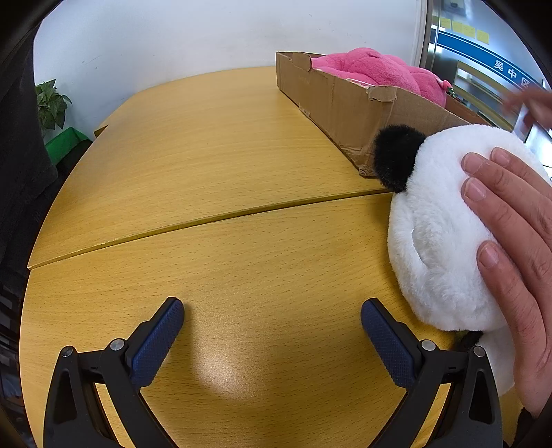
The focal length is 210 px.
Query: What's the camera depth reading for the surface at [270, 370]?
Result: 92mm
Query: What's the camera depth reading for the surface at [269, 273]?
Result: 124mm
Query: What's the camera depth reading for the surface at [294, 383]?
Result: 88mm
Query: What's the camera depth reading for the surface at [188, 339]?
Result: 100mm
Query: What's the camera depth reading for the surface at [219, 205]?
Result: 155mm
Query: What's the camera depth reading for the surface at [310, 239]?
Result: 139mm
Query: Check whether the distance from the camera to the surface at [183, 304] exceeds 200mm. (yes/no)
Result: No
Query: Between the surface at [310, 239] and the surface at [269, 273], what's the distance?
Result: 36mm
